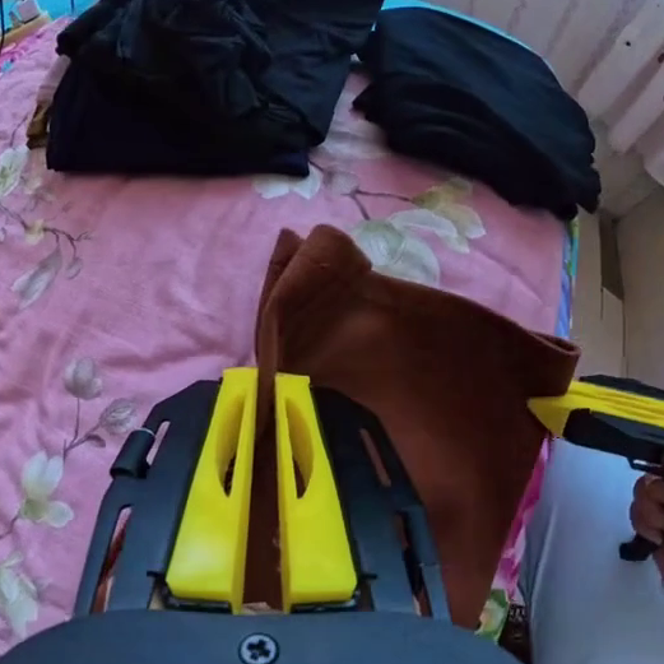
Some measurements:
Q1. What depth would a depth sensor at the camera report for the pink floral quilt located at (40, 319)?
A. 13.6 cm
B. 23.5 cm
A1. B

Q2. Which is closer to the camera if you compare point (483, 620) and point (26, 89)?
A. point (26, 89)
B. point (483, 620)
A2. B

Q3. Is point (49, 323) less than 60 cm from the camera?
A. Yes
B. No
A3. A

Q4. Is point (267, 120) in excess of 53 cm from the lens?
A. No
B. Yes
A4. A

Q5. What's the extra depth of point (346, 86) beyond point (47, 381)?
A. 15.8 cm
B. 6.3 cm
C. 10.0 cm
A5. A

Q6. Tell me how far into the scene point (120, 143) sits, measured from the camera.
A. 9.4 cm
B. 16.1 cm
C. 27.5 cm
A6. C

